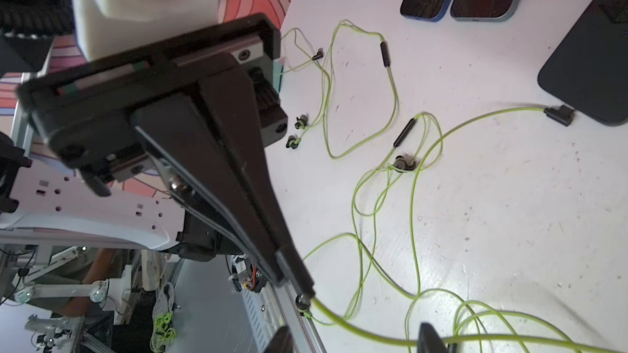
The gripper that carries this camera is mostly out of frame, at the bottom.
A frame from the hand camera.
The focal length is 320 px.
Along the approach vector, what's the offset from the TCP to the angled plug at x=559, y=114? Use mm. About 175mm.
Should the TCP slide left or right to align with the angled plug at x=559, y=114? Right.
